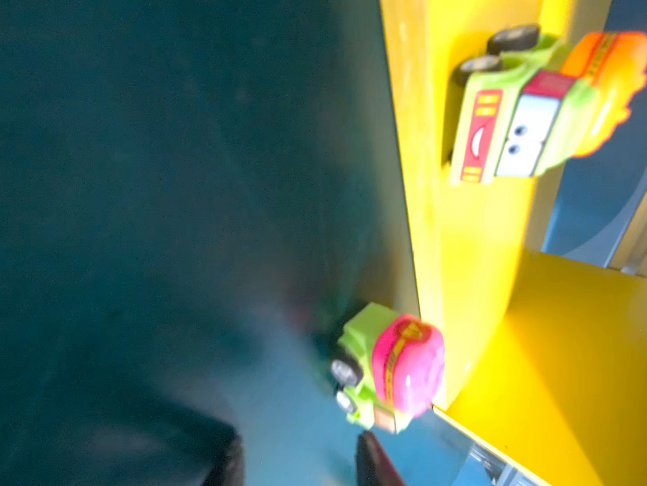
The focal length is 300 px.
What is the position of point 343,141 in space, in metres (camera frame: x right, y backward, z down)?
(0.005, -0.083, -0.025)

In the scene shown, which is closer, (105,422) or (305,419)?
(105,422)

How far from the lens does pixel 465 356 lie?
8.97 inches

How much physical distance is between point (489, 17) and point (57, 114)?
11.0cm

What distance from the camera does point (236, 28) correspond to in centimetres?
5.6

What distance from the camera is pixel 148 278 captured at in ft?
0.178

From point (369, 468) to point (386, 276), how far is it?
0.066 m

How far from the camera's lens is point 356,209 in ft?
0.316

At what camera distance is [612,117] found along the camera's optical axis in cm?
8.5

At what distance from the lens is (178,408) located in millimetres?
67

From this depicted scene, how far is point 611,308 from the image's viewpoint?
0.271 metres

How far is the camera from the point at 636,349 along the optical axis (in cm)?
24.7

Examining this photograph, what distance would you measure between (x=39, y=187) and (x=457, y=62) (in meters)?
0.100

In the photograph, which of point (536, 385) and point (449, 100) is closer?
point (449, 100)

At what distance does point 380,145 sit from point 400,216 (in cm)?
3.1

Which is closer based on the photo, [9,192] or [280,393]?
[9,192]

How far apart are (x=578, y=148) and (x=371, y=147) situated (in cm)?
5.3

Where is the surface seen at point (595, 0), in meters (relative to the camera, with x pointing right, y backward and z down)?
(0.131, -0.168, -0.109)

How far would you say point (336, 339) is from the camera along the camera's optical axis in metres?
0.110

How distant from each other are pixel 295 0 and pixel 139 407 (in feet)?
0.281

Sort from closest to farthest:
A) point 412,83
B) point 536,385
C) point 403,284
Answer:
1. point 412,83
2. point 403,284
3. point 536,385

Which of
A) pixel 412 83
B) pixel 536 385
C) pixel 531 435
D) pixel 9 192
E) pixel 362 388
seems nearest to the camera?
pixel 9 192

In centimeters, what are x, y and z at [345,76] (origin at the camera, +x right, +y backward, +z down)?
(0.5, -7.7, -3.8)
